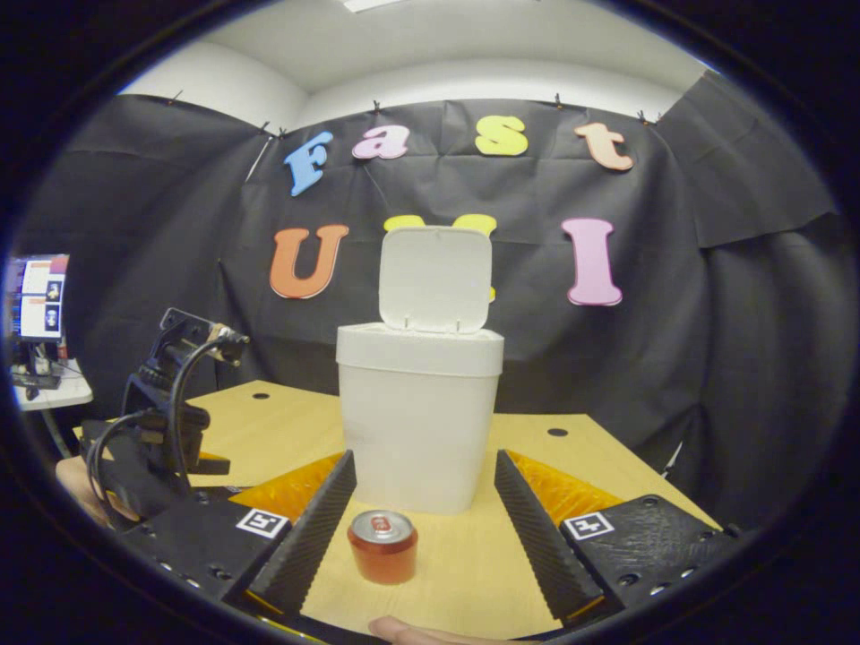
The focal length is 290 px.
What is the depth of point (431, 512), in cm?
34.5
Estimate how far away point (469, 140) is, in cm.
80.0
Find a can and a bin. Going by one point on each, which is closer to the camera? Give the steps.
Can: pixel (382, 545), depth: about 17.6 cm
Bin: pixel (419, 430), depth: about 31.9 cm
Compare the depths: 17.6 < 31.9
Answer: can
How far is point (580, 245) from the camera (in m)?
0.714
